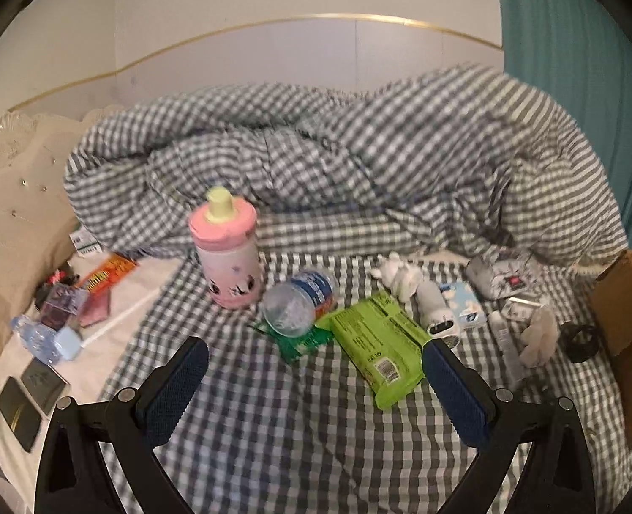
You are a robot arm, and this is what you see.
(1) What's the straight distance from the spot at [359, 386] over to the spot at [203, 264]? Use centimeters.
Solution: 23.6 centimeters
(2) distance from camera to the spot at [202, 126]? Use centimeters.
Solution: 36.6 centimeters
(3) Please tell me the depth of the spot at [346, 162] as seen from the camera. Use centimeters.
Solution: 33.6 centimeters
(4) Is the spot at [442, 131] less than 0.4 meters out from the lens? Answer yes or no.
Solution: Yes
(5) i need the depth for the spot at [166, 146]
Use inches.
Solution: 14.7 inches
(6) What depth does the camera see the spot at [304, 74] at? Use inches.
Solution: 38.0 inches
